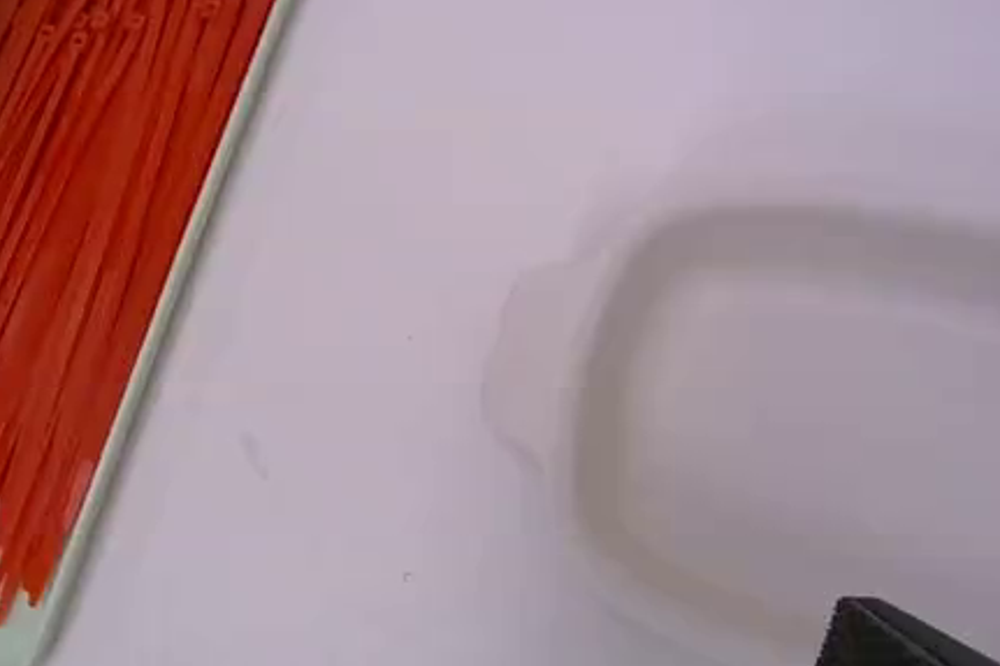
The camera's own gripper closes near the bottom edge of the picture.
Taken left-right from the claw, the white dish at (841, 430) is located 148 mm to the right.
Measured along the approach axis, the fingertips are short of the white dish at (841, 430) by 180 mm.
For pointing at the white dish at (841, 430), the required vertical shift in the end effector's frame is down.
